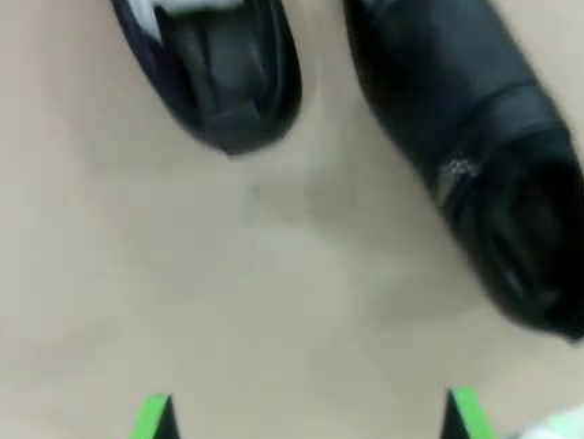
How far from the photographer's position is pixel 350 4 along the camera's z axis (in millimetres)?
277

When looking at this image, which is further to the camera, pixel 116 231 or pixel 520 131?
pixel 116 231

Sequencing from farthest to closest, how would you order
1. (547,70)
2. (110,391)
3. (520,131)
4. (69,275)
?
(110,391), (69,275), (547,70), (520,131)

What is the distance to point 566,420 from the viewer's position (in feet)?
1.651

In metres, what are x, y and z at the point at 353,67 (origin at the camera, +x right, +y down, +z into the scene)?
(0.038, -0.095, 0.300)

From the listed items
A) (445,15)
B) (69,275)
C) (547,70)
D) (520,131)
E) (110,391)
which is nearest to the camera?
(520,131)

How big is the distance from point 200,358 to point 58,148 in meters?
0.182

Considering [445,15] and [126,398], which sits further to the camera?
[126,398]

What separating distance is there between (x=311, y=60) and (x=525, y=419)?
330mm

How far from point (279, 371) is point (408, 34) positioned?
245 millimetres

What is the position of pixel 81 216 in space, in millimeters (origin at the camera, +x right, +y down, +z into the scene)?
(-147, -4, 325)

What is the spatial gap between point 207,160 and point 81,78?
0.340ft

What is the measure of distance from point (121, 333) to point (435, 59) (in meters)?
0.281

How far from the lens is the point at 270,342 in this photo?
0.346m

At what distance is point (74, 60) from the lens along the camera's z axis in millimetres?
300

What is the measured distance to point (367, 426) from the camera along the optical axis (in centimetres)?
36.3

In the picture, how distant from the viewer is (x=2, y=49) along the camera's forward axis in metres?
0.297

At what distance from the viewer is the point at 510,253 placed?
259 mm

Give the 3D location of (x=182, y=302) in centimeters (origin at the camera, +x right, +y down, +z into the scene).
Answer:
(-7.7, 5.8, 33.9)

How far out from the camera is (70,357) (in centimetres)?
35.2

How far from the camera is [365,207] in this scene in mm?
321

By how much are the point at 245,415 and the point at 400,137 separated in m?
0.235

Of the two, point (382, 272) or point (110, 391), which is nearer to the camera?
point (382, 272)
